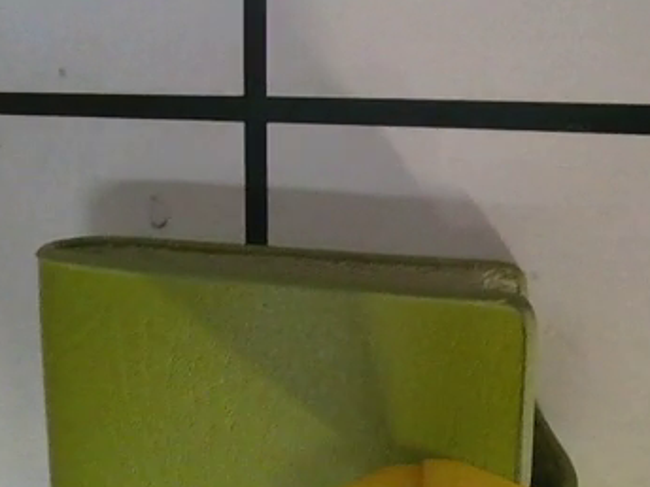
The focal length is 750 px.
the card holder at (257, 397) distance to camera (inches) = 4
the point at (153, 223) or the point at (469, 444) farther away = point at (153, 223)
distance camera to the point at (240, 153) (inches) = 5
